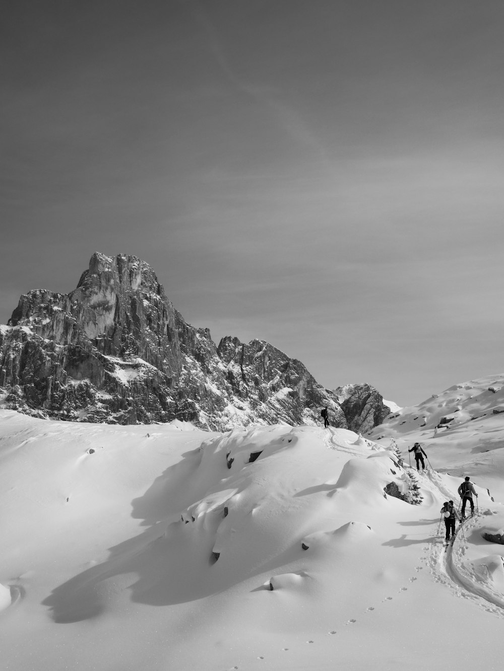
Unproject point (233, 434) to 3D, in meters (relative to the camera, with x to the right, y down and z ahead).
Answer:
(-1.29, 6.97, 35.75)

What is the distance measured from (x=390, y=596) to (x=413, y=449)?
16.4 meters

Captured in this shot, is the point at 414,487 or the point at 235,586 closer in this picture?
the point at 235,586

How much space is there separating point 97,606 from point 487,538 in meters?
14.2

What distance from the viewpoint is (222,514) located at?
22250 mm

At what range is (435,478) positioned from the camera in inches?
1081

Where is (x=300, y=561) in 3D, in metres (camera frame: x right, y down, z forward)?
(1.60, 7.44, 16.78)

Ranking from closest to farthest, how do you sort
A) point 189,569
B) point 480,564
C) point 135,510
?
point 480,564 < point 189,569 < point 135,510

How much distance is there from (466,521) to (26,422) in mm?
38823

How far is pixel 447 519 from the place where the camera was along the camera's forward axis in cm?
1731

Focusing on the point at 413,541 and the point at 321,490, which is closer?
the point at 413,541

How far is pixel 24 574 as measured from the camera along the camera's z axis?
24.5 m

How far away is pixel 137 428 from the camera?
44.2 metres

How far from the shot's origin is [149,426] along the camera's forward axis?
47.0m

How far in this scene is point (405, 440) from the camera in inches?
2931

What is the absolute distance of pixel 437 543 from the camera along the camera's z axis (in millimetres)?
17062

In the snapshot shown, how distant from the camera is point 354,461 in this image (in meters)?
23.4

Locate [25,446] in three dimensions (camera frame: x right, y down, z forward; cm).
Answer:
(-1603, 790, 3612)

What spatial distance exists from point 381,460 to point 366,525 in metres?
6.58

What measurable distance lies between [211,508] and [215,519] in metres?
0.88

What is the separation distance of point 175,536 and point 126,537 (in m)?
6.18

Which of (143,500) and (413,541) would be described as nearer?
(413,541)

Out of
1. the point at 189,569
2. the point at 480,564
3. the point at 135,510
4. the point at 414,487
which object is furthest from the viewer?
the point at 135,510
